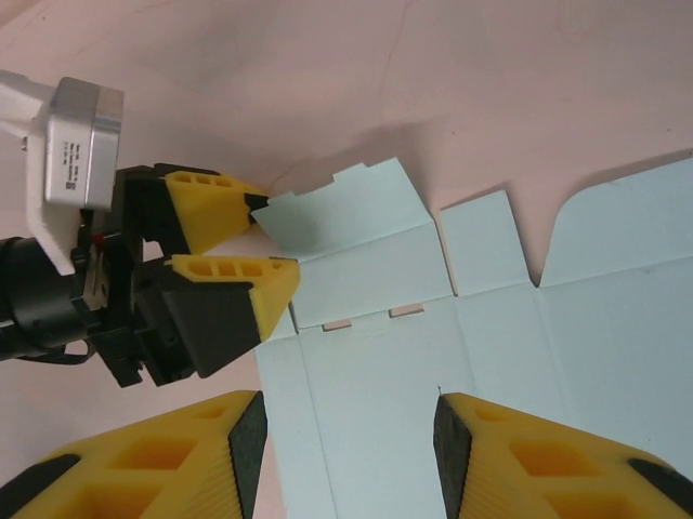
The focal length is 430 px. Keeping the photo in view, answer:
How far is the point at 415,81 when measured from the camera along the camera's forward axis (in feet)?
0.75

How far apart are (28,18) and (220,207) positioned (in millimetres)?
366

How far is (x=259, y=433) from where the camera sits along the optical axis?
90 millimetres

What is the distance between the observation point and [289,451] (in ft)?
0.89

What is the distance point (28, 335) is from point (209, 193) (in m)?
0.12

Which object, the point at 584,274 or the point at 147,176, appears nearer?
the point at 584,274

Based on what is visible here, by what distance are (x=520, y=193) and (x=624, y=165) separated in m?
0.04

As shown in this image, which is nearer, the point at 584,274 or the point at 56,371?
the point at 584,274

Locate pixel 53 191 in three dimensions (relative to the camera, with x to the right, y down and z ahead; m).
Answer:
(-0.110, -0.026, 0.159)

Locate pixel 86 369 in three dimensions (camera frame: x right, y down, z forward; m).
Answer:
(-0.234, 0.099, 0.381)

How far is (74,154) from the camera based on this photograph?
15.5 cm

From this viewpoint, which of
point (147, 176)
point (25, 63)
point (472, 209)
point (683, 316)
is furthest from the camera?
point (25, 63)

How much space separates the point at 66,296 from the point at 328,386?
0.15 metres

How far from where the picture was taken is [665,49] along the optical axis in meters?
0.17

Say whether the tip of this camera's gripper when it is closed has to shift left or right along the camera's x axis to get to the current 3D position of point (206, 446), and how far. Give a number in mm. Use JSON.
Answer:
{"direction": "left", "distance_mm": 23}

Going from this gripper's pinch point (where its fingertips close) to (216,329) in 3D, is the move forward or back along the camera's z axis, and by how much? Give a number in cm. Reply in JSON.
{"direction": "forward", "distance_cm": 9.8}

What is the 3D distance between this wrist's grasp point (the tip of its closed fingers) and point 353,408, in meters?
0.16

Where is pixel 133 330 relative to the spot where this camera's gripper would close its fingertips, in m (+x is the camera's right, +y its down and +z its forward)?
(-0.095, -0.002, 0.095)

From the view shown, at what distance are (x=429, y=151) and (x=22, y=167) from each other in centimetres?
43.9

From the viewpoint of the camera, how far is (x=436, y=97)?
223 millimetres

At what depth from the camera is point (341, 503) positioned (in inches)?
9.90

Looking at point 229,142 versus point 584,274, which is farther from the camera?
point 229,142

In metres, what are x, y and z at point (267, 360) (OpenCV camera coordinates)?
(-0.050, 0.066, 0.278)

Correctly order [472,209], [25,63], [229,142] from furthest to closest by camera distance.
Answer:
[25,63] > [229,142] > [472,209]

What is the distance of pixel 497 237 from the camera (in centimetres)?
20.8

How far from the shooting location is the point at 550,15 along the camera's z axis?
19.6 centimetres

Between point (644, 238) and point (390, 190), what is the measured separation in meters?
0.12
